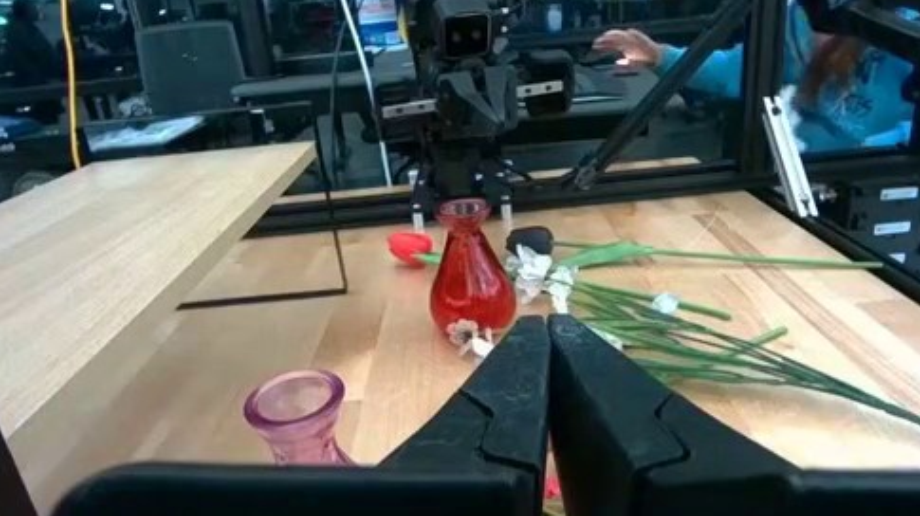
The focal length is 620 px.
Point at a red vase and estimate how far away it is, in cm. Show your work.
Pixel: (473, 296)
Edge pixels: (473, 200), (473, 321)
Size in pixels = 321 - 200 = 121 px
Actual size ~ 9.2 cm
Distance from the camera = focal length * actual size / size in pixels = 620 * 9.2 / 121 = 47.1 cm
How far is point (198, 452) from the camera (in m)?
0.387
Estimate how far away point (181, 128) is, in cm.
199.6
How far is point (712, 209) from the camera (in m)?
0.713
